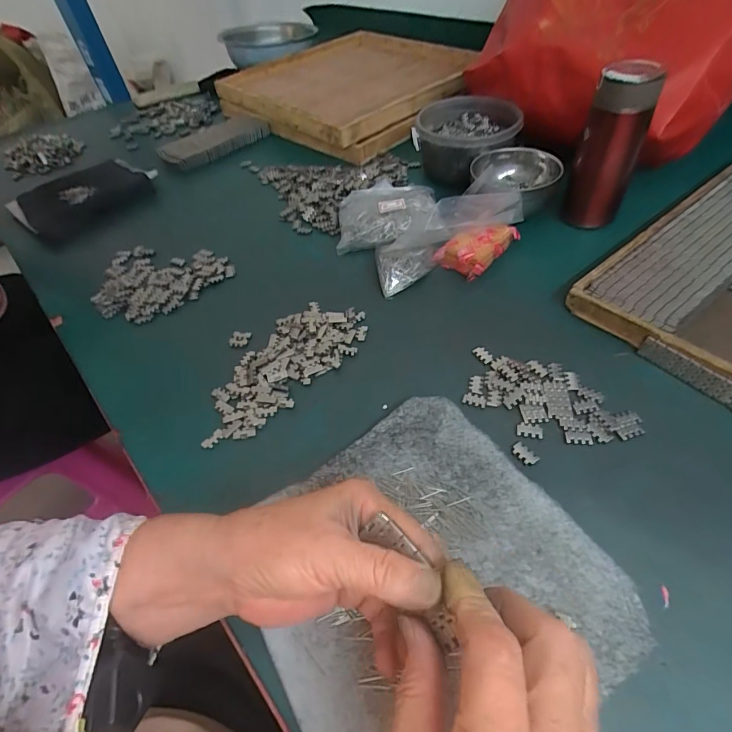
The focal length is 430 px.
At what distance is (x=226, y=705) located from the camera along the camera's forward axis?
0.334m

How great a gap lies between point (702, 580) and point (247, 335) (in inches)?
16.67

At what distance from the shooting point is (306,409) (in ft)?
1.293

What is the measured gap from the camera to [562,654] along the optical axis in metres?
0.160

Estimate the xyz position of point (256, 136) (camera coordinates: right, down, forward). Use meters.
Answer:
(-0.196, -0.413, 0.772)

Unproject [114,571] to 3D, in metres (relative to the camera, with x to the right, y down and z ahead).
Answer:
(-0.135, 0.110, 0.230)

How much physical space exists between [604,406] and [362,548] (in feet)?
0.852

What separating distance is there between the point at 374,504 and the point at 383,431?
0.413 feet

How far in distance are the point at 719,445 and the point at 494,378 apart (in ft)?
0.571

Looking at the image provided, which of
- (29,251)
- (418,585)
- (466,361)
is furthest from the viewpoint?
(29,251)

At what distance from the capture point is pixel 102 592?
0.225 m

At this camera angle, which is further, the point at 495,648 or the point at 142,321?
the point at 142,321

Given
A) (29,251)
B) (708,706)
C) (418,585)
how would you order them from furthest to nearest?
1. (29,251)
2. (708,706)
3. (418,585)

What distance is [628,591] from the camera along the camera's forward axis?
267mm

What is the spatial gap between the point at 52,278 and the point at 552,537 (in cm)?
83.7

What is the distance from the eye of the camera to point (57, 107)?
2029 mm

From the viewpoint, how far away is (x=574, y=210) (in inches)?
20.80

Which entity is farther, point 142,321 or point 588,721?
point 142,321

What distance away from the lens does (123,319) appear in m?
0.499

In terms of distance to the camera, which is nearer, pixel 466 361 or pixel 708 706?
pixel 708 706

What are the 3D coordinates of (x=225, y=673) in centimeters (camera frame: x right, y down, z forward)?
(-11.5, 25.2, 35.1)

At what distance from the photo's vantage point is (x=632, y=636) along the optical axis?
0.252 meters

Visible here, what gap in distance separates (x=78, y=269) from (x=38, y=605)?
2.110ft
